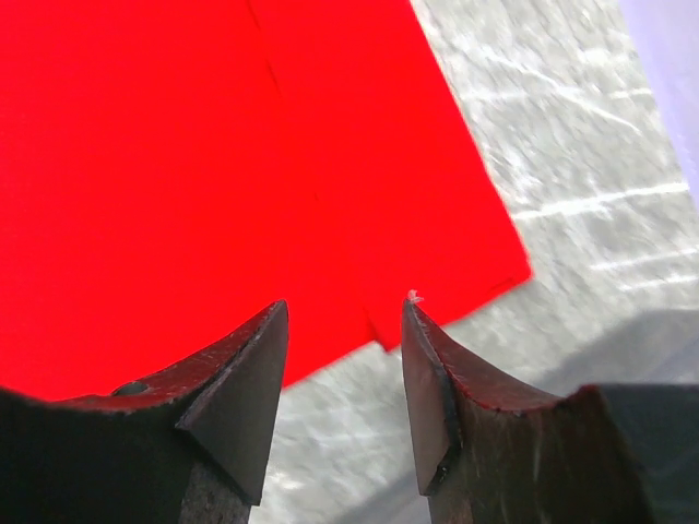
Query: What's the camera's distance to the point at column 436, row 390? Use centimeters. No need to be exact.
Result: 8
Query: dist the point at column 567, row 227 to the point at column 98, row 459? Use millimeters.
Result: 281
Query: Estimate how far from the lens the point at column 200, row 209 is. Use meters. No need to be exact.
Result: 0.23
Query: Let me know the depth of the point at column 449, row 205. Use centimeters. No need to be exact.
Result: 25
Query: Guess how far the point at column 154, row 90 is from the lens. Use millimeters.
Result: 228
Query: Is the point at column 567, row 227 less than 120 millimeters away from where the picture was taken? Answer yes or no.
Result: No
